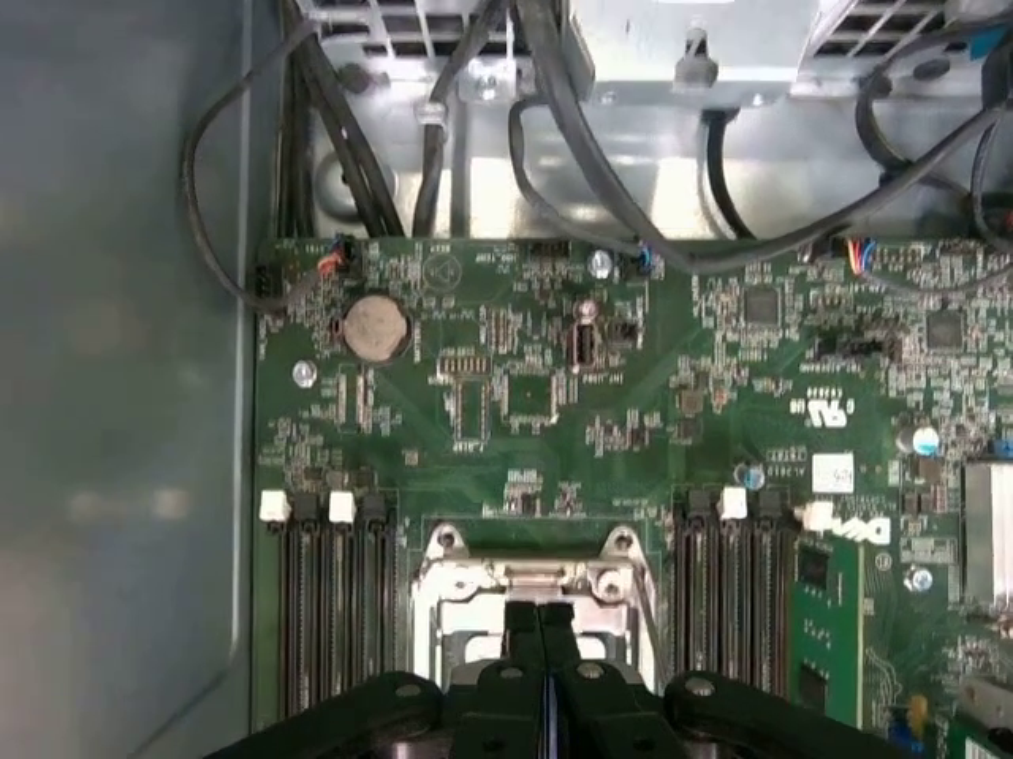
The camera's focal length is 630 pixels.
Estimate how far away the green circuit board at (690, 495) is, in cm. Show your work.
Real span ≈ 22.5 cm
Edges: (255, 476), (962, 507)
Span in pixels = √((962 - 255)² + (507 - 476)²) = 708 px
Depth = focal length · real span / span in pixels = 630 · 22.5 / 708 = 20.0 cm
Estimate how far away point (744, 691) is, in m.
0.103
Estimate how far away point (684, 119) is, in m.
0.215
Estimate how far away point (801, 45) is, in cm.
11.9
